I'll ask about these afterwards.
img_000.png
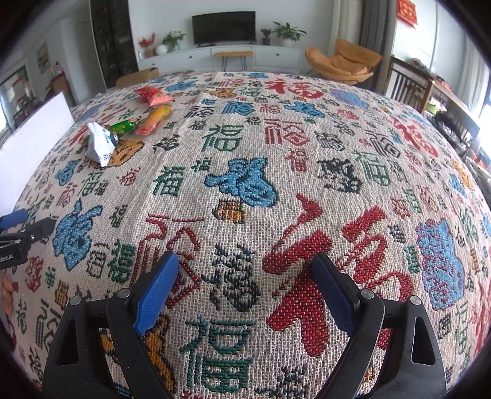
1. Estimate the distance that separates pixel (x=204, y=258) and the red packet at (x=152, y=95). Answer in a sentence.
Going straight from pixel (x=204, y=258) to the red packet at (x=152, y=95) covers 29.3 centimeters.
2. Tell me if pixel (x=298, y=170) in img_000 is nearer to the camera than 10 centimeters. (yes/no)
No
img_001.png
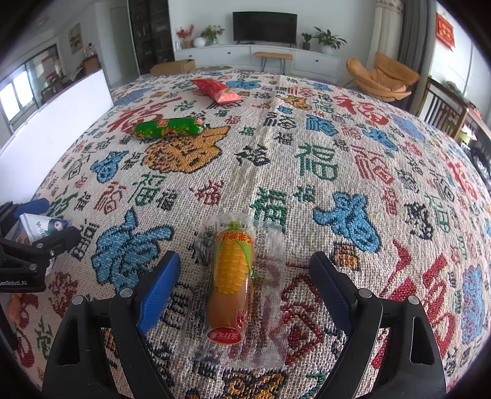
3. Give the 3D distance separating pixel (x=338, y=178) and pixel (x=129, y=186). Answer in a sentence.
The distance separating pixel (x=338, y=178) and pixel (x=129, y=186) is roughly 19.9 centimeters.
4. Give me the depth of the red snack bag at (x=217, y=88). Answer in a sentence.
From the lens, the red snack bag at (x=217, y=88) is about 25.0 centimeters away.
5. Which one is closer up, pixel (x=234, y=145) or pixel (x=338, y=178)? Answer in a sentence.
Of pixel (x=234, y=145) and pixel (x=338, y=178), the camera is closer to pixel (x=338, y=178).
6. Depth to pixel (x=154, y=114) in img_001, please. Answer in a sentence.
Pixel (x=154, y=114) in img_001 sits 25.4 centimeters from the camera.
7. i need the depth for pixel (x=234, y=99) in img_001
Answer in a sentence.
The camera sees pixel (x=234, y=99) in img_001 at a depth of 24.9 centimeters.
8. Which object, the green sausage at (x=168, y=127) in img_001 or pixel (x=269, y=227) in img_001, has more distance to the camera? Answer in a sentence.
Comparing the green sausage at (x=168, y=127) in img_001 with pixel (x=269, y=227) in img_001, the object at greater depth is the green sausage at (x=168, y=127) in img_001.
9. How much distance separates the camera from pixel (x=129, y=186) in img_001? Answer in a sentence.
Judging by eye, pixel (x=129, y=186) in img_001 is 16.1 centimeters from the camera.
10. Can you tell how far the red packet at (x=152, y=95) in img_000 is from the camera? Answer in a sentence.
Along the camera's viewing axis, the red packet at (x=152, y=95) in img_000 is 26.0 centimeters out.
